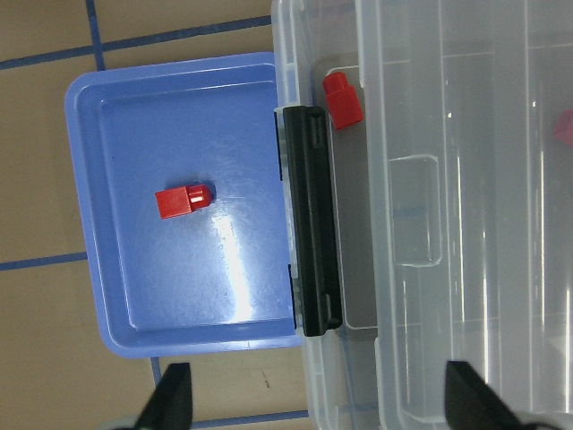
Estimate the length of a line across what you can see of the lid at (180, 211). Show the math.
Real size ≈ 33.2 cm
Endpoints: (167, 64), (193, 352)
Size in the image = √((193 - 167)² + (352 - 64)²) = 289 px
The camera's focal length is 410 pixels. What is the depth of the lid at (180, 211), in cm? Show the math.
Depth = focal length × real size / size in the image = 410 × 33.2 / 289 = 47.1 cm
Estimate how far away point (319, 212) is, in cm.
32.1
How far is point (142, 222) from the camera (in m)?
0.50
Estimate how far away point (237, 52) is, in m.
0.47
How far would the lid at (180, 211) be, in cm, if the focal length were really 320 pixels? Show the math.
Depth = focal length × real size / size in the image = 320 × 33.2 / 289 = 36.8 cm
